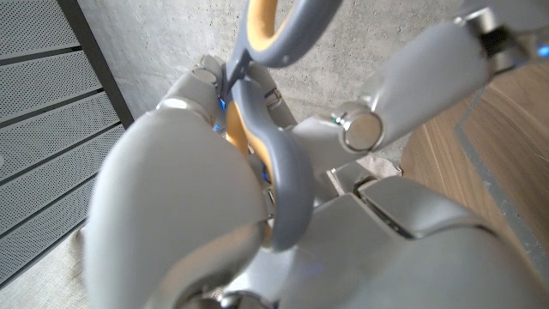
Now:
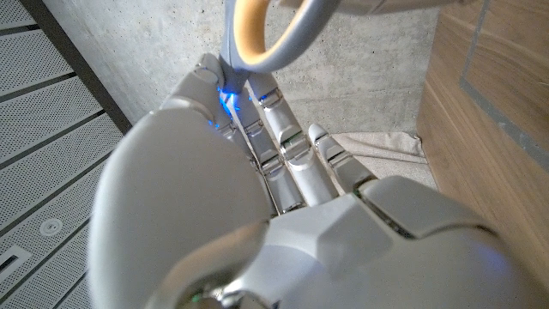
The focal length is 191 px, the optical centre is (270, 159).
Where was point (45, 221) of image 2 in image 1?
out of view
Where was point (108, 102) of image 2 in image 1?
[89, 39]
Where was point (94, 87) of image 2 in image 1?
[75, 17]
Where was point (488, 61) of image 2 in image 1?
[489, 117]
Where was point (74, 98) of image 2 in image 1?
[47, 22]
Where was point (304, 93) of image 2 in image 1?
[303, 93]
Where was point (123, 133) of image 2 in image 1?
[100, 79]
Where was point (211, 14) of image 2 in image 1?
out of view
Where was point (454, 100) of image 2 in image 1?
[444, 145]
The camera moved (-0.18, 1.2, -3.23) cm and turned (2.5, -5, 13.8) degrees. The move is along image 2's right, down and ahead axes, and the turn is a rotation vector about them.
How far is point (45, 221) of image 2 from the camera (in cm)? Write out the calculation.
Match in image 1: out of view, so can't triangulate
Estimated depth ≈ 90.0 cm
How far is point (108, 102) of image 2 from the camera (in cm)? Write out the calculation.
Match in image 1: (89, 39)
Lens distortion: small, but non-square pixels can throw off triangulation
Estimated depth ≈ 114.2 cm
